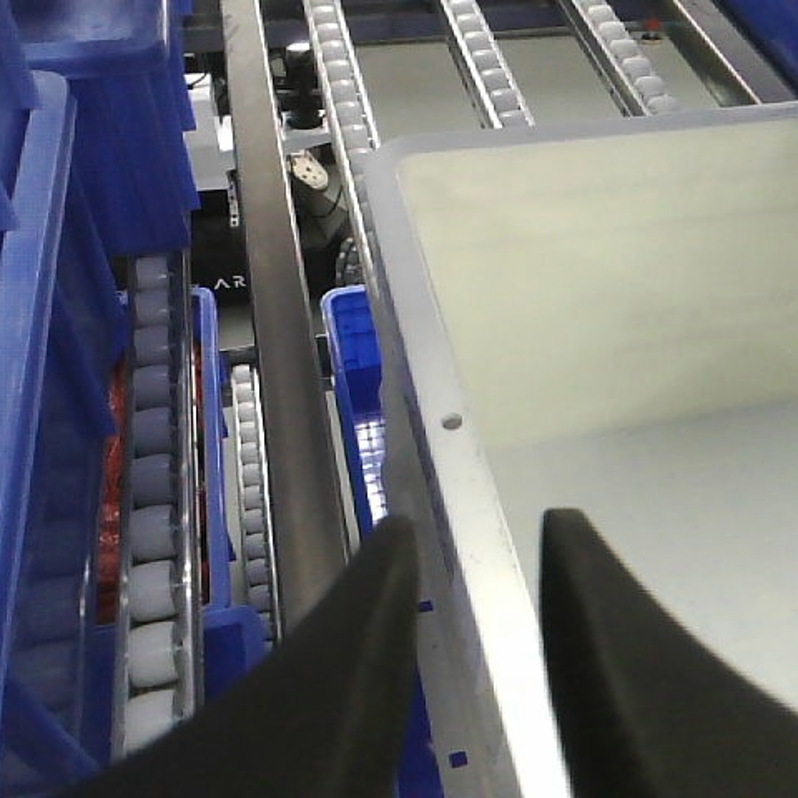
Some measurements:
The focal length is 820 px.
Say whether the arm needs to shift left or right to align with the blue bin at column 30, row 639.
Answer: Left.
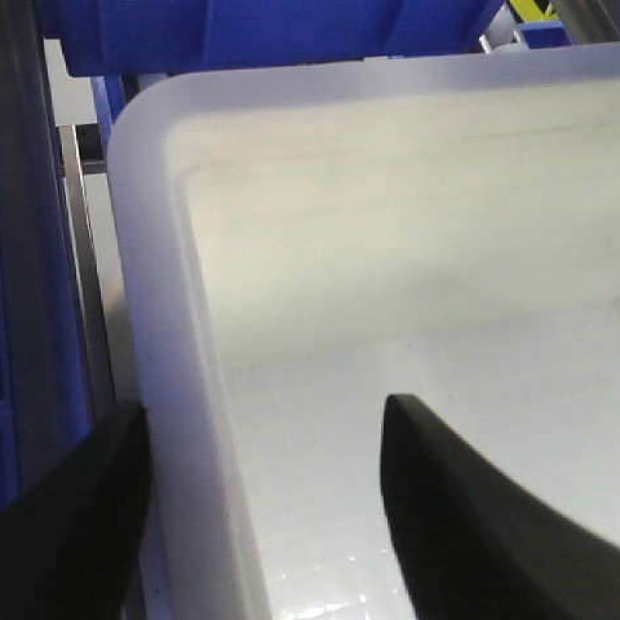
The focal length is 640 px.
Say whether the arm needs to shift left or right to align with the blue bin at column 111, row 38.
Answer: Left.
